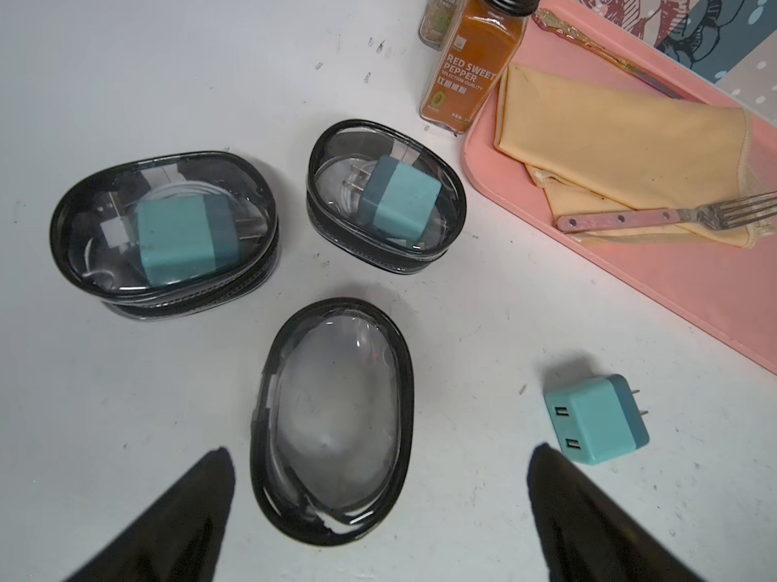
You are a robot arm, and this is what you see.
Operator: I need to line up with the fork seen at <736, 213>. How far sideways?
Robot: right 32.6 cm
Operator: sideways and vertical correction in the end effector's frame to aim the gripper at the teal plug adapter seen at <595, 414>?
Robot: right 12.9 cm; down 7.5 cm
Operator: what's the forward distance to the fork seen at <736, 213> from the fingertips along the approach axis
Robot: 23.7 cm
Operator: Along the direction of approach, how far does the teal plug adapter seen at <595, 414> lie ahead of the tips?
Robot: 8.3 cm
